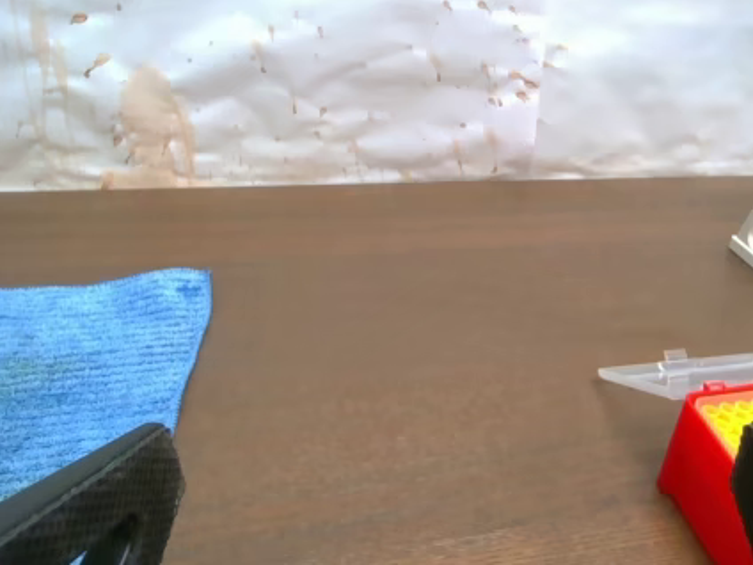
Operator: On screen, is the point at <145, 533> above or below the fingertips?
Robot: Below
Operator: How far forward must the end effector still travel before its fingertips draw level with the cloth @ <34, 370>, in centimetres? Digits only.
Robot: 18.2
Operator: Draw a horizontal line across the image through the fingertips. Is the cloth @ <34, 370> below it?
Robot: No
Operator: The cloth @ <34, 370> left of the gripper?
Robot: Yes
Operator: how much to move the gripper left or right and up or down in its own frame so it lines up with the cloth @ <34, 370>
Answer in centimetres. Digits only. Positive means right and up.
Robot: [-25.4, -14.0]
